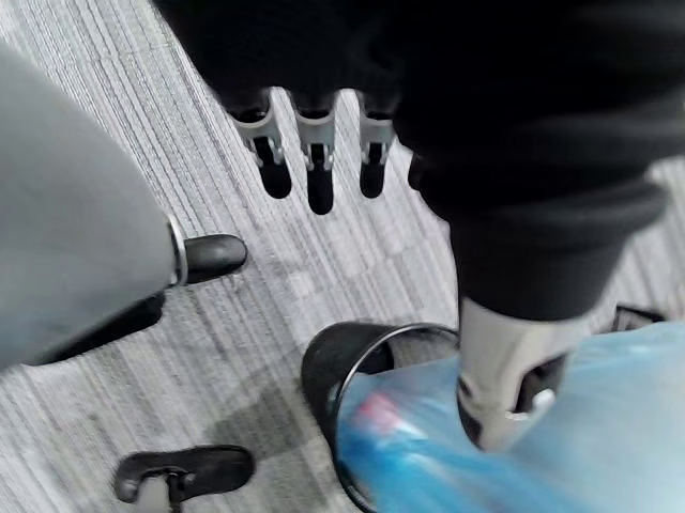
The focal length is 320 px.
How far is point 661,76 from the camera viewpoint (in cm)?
3.7

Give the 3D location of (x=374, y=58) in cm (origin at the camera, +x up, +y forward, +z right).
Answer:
(3.3, 5.2, 0.3)

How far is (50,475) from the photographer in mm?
445

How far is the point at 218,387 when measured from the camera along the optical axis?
0.510m

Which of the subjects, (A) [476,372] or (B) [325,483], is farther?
(B) [325,483]

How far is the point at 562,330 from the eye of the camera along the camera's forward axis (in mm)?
62

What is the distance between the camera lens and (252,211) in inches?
21.04

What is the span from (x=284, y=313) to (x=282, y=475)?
0.265 m

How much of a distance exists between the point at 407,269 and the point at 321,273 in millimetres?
166

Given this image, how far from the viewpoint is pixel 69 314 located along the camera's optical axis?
0.125 metres

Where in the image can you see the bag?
(535,449)

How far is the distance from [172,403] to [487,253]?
0.565m

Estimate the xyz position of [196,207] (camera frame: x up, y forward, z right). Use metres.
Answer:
(0.089, 0.506, -0.244)

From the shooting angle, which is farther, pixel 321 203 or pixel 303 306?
pixel 303 306

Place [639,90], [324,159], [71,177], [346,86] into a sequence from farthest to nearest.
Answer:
[324,159]
[71,177]
[346,86]
[639,90]

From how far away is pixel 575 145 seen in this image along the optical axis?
0.042 metres

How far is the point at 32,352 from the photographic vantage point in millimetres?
123

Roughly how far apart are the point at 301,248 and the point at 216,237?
135mm
